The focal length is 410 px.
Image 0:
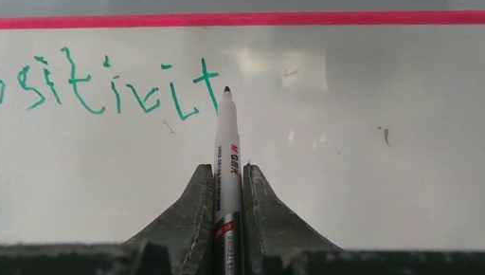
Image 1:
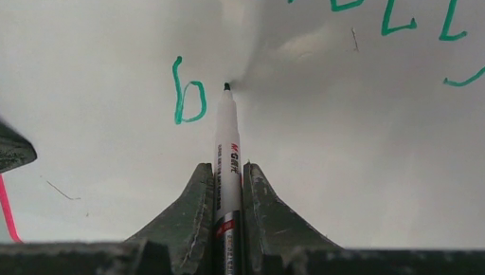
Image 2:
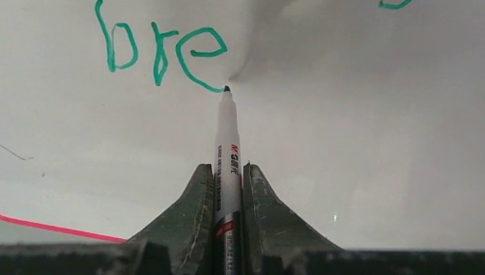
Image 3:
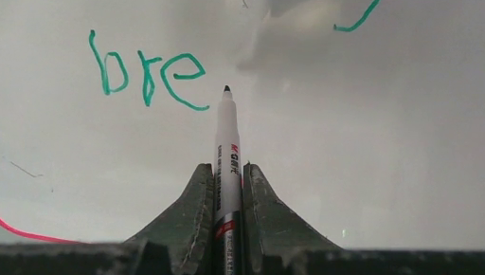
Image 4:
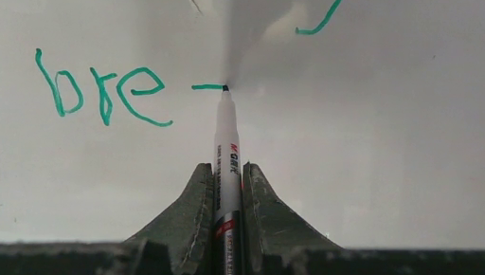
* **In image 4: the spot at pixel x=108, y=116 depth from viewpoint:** 8 inches
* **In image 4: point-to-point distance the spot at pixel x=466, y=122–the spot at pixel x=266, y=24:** 4 inches
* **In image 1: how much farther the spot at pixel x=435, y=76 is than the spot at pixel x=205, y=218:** 3 inches
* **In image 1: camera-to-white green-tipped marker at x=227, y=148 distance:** 6 inches
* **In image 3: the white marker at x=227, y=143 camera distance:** 6 inches
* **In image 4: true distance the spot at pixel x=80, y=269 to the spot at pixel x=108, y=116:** 7 inches
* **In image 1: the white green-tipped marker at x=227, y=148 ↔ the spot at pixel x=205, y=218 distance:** 2 inches
